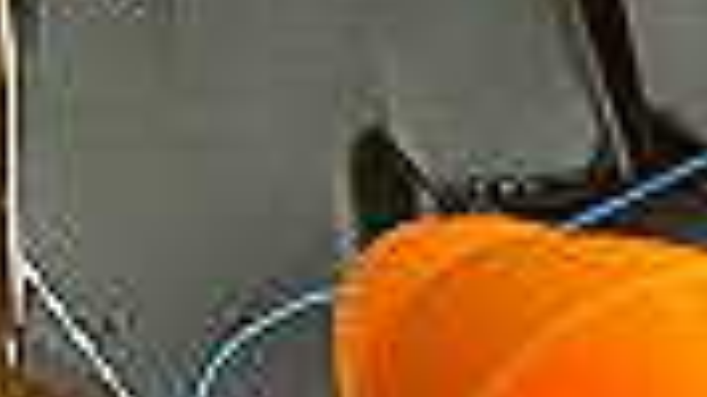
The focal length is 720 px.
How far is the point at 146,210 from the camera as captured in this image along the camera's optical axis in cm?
41.3

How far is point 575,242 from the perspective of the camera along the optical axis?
15.7cm

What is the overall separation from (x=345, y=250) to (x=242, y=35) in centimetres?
14.7

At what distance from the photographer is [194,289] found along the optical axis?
41.7 cm

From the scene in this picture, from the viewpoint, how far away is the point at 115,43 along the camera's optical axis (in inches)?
16.30

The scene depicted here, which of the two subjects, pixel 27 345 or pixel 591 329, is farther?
pixel 27 345

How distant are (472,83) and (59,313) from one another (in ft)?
1.022

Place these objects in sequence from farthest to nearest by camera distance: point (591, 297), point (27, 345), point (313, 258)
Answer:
1. point (313, 258)
2. point (27, 345)
3. point (591, 297)

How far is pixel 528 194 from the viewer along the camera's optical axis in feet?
1.642

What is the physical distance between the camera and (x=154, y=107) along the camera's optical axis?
16.49 inches

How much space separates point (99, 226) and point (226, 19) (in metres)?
0.149

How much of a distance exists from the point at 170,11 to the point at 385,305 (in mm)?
316

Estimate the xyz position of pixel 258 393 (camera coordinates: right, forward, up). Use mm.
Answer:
(-56, 421, -112)

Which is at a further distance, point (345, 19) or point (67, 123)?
point (345, 19)

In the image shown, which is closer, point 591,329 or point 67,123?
point 591,329

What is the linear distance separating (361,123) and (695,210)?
19.4cm

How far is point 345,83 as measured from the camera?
17.93 inches

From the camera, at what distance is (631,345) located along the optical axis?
17.0 cm

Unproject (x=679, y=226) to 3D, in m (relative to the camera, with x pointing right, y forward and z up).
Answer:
(0.171, 0.420, -0.013)

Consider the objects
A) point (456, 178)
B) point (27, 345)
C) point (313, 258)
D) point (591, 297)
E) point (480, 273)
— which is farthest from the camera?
point (456, 178)

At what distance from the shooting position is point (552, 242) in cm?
15.8

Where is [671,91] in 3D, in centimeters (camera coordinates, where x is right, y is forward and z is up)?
(22.0, 54.5, 7.7)

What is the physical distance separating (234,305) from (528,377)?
0.276 m
